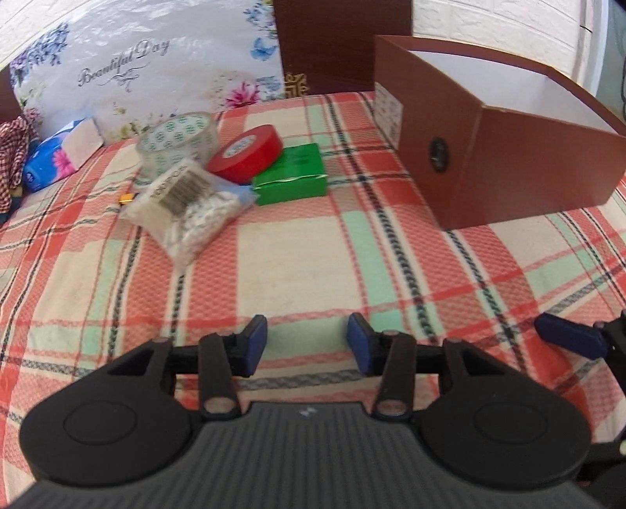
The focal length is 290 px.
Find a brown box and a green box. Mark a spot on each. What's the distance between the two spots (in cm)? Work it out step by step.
Brown box: pixel (505, 156), depth ≈ 14.5 cm
Green box: pixel (292, 177), depth ≈ 22.2 cm
Difference in the image plane ≈ 13.7 cm
Depth difference = 22.2 − 14.5 = 7.7 cm
Straight-line distance = √(difference in the image plane² + depth difference²) = √(13.7² + 7.7²) = 15.7 cm
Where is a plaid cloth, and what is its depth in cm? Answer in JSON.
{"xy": [297, 250], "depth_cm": 19.7}
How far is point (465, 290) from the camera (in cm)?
16.5
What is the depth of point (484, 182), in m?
0.164
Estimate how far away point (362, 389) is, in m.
0.133
